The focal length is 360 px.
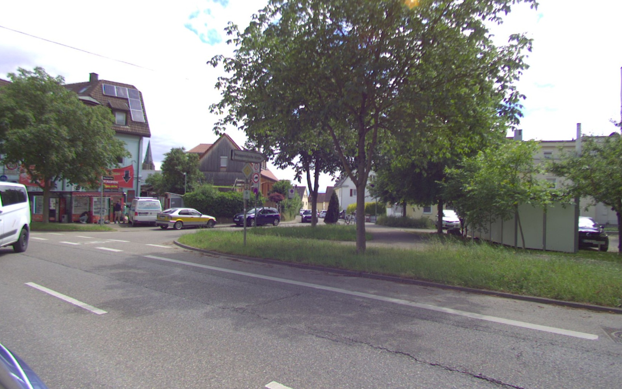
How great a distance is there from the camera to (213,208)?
92.6ft

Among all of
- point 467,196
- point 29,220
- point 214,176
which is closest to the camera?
point 29,220

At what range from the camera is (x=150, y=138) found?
102 ft

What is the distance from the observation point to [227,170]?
1506 inches

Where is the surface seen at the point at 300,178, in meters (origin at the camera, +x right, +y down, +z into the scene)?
(-0.52, -0.77, 17.76)

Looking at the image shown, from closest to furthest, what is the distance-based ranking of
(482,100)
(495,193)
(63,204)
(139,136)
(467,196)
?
(482,100) → (495,193) → (467,196) → (63,204) → (139,136)

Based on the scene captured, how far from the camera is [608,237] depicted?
15.5m

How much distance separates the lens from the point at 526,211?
1474 cm

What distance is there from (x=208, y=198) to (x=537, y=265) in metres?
23.5

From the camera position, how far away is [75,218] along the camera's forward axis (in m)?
27.3

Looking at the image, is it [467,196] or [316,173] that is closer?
[467,196]

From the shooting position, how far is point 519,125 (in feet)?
30.6

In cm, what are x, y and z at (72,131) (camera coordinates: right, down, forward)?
(-1397, -359, 2080)

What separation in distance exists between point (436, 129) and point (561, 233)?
25.5 feet

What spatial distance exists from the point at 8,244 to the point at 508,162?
16542 millimetres

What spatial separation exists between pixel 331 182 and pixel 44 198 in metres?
21.8

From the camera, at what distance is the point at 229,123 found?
1266cm

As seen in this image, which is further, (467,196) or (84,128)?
(84,128)

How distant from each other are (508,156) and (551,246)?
3.75 m

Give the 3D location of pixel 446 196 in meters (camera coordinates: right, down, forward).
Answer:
(6.65, 0.10, 17.90)

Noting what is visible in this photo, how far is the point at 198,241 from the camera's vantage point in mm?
13189

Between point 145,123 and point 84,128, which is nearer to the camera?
point 84,128

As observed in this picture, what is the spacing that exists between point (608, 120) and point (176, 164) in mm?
27191
